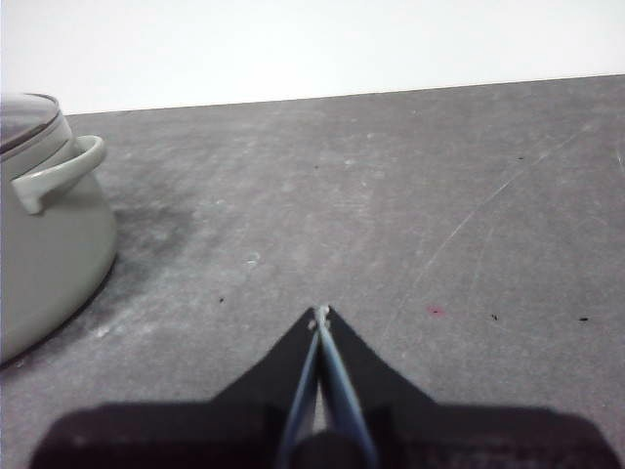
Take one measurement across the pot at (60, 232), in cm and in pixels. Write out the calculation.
Real size ≈ 16.6 cm
Opposite edges: (58, 104), (58, 324)
Size in pixels = 324 - 104 = 220 px
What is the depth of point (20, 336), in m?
0.287
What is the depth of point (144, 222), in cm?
45.9
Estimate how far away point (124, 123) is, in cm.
77.8
